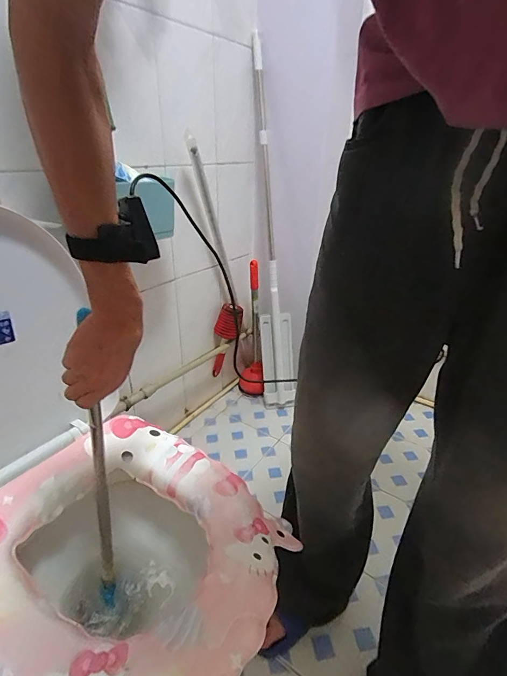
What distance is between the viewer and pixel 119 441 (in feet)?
2.11

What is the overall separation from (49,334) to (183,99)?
2.371 feet

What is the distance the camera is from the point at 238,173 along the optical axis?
120.3 cm

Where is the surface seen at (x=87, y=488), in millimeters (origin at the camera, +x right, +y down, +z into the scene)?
(-267, 243, 591)

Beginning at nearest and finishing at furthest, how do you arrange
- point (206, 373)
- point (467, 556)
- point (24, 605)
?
point (24, 605)
point (467, 556)
point (206, 373)

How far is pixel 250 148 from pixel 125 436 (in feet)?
3.22

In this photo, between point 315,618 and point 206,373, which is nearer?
point 315,618

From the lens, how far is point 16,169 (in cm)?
69.7

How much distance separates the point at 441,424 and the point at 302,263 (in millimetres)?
818

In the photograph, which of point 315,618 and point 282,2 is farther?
point 282,2

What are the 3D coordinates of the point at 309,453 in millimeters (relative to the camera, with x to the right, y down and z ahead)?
(86, 178, 567)

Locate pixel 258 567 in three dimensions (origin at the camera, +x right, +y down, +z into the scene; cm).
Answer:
(0.6, 28.6, 45.8)

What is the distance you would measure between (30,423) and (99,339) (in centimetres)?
31.2

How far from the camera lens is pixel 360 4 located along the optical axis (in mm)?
989

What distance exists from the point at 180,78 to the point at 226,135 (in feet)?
0.67

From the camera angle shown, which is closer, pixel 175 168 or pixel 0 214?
pixel 0 214

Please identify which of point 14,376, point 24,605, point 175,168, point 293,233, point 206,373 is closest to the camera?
point 24,605

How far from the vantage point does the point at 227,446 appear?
1.22 m

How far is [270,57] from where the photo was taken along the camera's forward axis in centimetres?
108.4

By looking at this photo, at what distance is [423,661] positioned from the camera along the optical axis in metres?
0.54

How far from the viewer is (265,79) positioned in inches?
43.13

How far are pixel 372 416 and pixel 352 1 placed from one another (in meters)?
1.11

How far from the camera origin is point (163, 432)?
677mm
